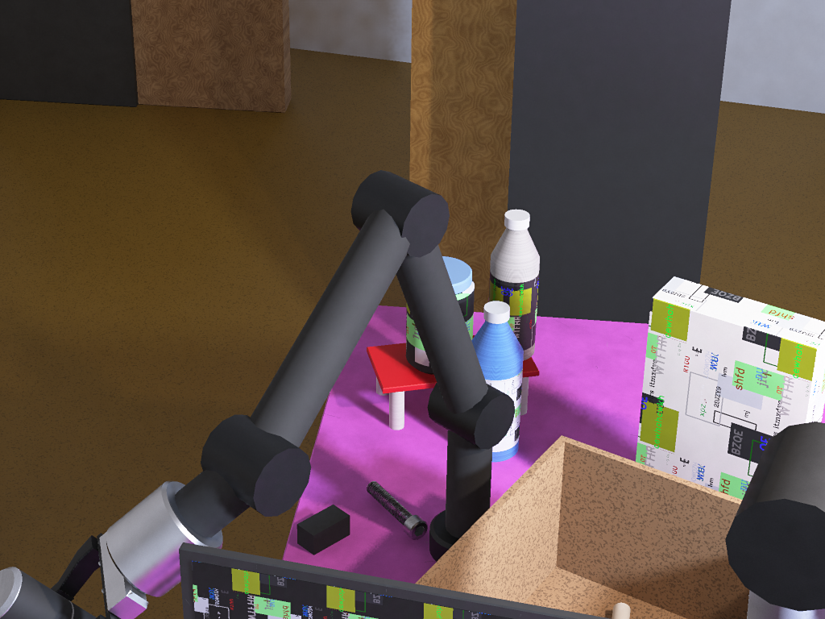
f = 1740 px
How far would I have to move to get from the bottle at (516, 277) to the block at (323, 529) in a straight line? Measure in centimetres.
=> 40 centimeters
What's the range from the camera to point (224, 429)? Measure in centimetres.
=> 145 centimeters
Is the bottle at (516, 277) less than 95 centimeters out from the lens? Answer yes or no.
=> no
distance from camera to the block at (323, 529)? Measure in centimetres.
=> 192 centimeters
